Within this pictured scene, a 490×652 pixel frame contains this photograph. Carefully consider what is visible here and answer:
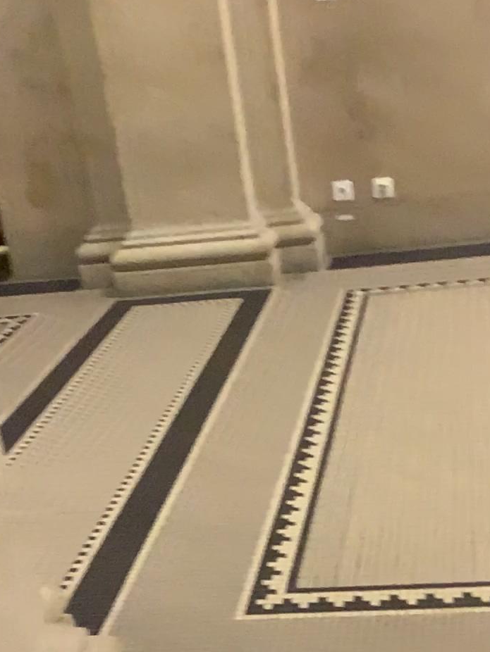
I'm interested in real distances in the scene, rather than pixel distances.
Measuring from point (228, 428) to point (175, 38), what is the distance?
6.59 ft

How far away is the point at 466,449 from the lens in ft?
9.86

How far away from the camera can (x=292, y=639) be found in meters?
2.27

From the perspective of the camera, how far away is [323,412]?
11.1ft

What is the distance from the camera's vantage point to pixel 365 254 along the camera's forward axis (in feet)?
16.1

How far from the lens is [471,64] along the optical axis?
16.0 ft

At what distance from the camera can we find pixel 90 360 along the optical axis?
164 inches

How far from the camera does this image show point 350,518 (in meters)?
2.73

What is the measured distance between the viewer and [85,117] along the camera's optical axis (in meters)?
5.06

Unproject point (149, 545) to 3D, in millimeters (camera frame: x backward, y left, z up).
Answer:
(-2746, 238, -542)

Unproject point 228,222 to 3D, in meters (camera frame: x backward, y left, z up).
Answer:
(-5.02, 0.07, 0.45)

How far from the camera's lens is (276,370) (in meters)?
3.79

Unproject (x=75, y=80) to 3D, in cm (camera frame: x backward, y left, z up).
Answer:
(-501, 73, 105)
